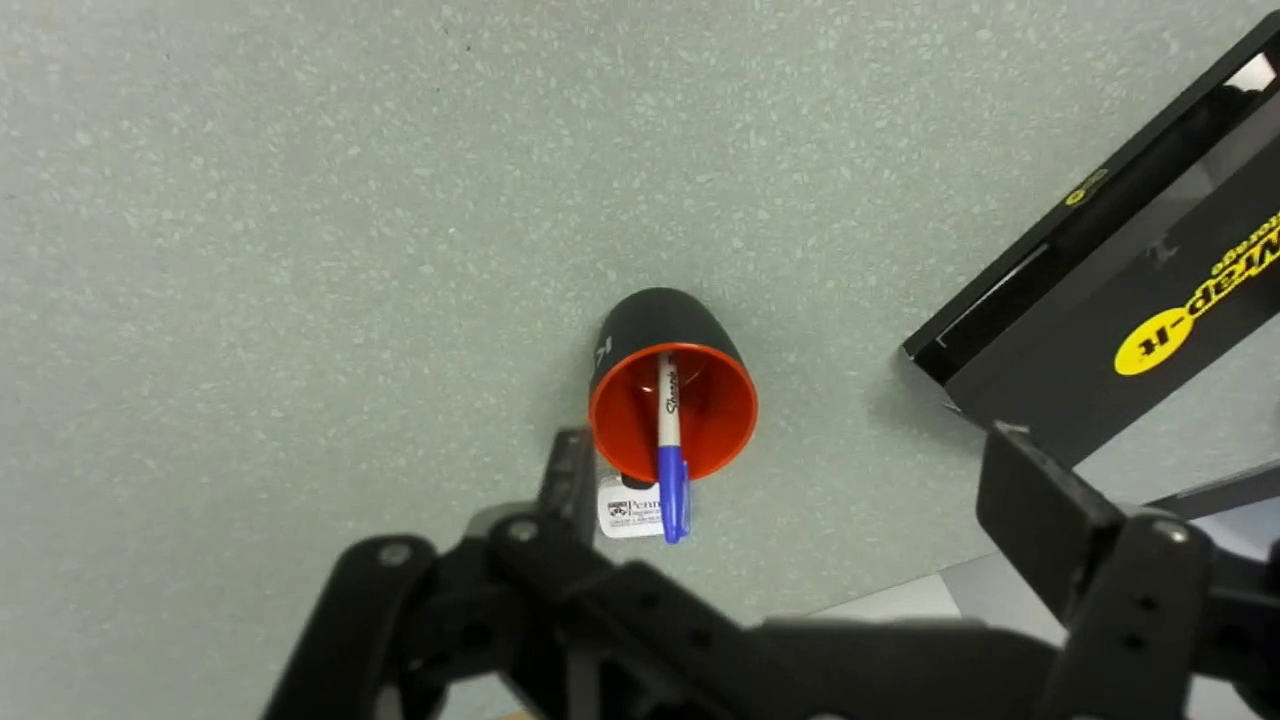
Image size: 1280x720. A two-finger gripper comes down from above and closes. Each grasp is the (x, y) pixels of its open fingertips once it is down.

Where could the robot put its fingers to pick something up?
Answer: [[634, 438], [766, 376]]

